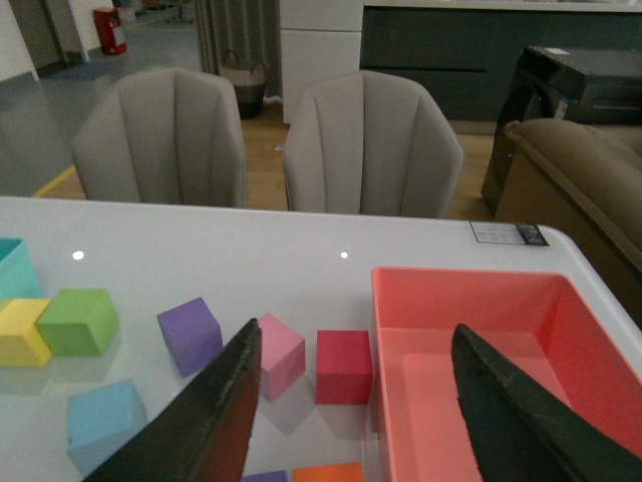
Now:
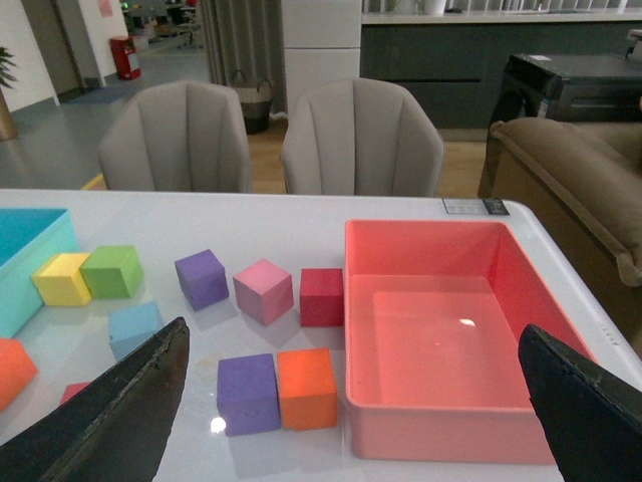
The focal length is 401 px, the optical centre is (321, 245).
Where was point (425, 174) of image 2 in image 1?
[441, 183]
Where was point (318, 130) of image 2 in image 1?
[324, 130]
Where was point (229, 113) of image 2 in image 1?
[222, 108]
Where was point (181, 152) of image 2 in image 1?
[167, 150]
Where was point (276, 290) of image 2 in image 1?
[286, 361]
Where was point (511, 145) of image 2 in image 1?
[527, 147]
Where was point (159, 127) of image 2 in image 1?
[143, 121]
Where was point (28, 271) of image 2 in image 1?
out of view
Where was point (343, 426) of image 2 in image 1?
out of view
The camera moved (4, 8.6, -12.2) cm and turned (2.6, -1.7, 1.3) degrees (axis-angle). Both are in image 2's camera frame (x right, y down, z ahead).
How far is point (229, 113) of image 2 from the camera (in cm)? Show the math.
Match in image 1: (222, 108)
Lens distortion: small
Corrected for the turn = (222, 108) rotated by (-2.6, 1.7, -1.3) degrees = (233, 131)
Disparity in y = 131 - 113 = 18 px
Pixels from centre = 131 - 245 = -114 px
Depth = (focal length * move down - pixels from centre * move ahead) / disparity = (401 * 8.6 - (-114) * (-12.2)) / 18 = (3448.6 - 1390.8) / 18 = 2057.8 / 18 = 114.3 cm
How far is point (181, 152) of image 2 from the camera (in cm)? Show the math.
Match in image 1: (167, 150)
Lens distortion: small
Corrected for the turn = (167, 150) rotated by (-2.6, 1.7, -1.3) degrees = (180, 173)
Disparity in y = 173 - 152 = 21 px
Pixels from centre = 173 - 245 = -72 px
Depth = (focal length * move down - pixels from centre * move ahead) / disparity = (401 * 8.6 - (-72) * (-12.2)) / 21 = (3448.6 - 878.4) / 21 = 2570.2 / 21 = 122.4 cm
